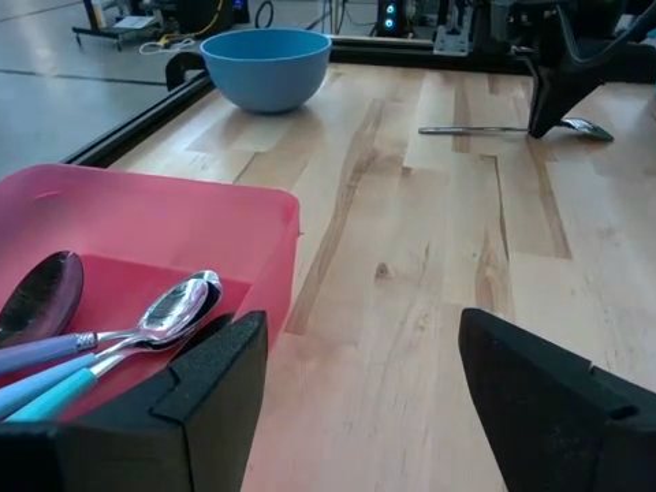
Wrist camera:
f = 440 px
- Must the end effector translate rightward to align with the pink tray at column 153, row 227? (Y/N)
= N
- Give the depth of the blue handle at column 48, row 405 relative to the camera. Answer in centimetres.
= 19.8
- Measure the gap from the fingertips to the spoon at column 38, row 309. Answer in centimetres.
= 21.6
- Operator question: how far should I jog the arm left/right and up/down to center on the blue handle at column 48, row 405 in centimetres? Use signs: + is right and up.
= [-13.4, -7.8]
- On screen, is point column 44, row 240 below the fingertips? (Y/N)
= N
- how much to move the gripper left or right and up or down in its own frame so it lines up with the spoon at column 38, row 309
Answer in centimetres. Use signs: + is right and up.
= [-16.9, -5.9]
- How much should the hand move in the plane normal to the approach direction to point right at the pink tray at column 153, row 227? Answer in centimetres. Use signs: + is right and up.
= [-12.1, -2.8]
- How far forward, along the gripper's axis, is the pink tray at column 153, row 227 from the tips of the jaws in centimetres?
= 17.7
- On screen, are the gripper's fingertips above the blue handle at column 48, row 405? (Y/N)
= Y
